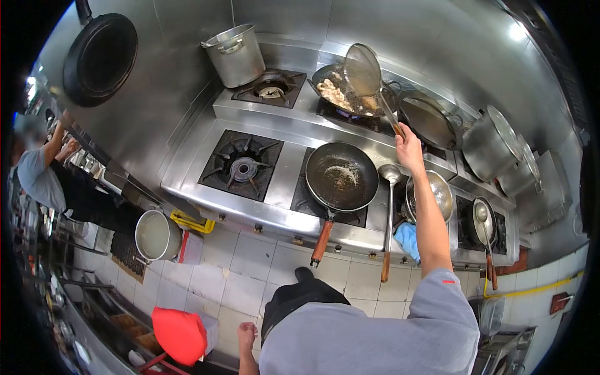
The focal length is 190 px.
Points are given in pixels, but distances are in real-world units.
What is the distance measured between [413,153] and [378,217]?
38.7cm

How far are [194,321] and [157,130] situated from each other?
1.00 metres

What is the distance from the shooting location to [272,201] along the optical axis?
0.72 meters

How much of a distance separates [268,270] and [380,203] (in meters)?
0.96

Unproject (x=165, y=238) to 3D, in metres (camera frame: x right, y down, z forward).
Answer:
(-0.707, 0.255, 0.787)

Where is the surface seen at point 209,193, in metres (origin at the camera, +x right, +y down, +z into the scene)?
(-0.375, 0.017, 0.713)

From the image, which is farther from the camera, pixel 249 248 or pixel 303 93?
pixel 249 248

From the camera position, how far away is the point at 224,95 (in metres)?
0.80

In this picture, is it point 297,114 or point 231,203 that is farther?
point 297,114

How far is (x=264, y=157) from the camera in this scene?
2.648 ft

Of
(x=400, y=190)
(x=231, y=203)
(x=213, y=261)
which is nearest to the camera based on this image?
(x=231, y=203)

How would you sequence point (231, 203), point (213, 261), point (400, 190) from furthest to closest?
point (213, 261) → point (400, 190) → point (231, 203)

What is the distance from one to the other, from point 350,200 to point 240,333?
65.5 cm

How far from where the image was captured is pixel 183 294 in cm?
110.9

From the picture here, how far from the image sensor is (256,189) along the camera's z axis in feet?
2.37

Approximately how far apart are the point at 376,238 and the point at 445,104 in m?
0.80

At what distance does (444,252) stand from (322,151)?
58.0 centimetres

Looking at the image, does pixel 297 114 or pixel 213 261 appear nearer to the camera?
pixel 297 114

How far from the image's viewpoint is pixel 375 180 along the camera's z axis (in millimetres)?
696

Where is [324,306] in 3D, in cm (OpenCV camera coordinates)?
(5.9, 30.9, 43.3)

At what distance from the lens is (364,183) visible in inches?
29.58

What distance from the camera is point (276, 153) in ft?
2.65

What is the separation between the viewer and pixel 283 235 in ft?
4.55
